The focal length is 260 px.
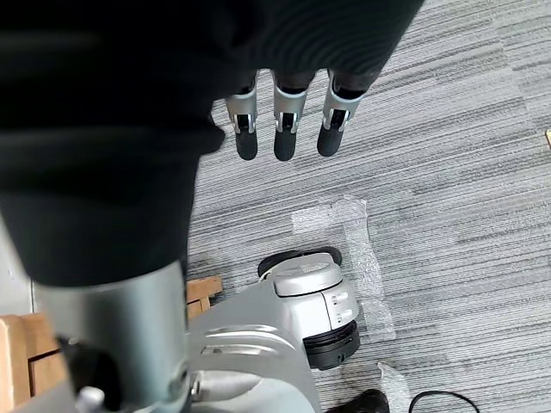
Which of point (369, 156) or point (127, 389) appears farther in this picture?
point (369, 156)

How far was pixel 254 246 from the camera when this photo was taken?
635mm

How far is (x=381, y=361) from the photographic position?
558 mm

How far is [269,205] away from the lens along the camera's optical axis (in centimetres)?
63.9

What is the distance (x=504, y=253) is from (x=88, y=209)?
72.1 centimetres

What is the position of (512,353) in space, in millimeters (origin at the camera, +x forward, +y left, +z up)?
(515, -494, -277)

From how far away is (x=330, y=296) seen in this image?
27.1 cm

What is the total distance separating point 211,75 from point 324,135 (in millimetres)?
112

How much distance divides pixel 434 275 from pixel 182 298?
61.4 centimetres

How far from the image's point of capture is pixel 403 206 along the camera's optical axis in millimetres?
587

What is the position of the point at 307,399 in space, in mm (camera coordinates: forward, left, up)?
(133, -20, -94)

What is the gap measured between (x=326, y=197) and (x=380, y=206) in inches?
4.78

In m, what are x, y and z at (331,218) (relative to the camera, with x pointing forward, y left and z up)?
(0.610, -0.146, -0.003)

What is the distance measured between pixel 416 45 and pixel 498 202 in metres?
0.41

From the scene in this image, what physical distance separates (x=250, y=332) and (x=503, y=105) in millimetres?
746

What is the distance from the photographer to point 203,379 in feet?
0.40

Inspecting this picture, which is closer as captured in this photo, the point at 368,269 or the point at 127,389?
the point at 127,389

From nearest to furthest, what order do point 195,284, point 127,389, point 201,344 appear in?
point 127,389 < point 201,344 < point 195,284

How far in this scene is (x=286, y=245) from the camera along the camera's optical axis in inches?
24.41

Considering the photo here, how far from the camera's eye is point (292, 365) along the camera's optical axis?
15.1 centimetres

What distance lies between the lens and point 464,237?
0.56 metres

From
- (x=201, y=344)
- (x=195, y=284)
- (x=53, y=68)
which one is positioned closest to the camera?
(x=53, y=68)

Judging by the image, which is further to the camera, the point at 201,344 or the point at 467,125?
the point at 467,125
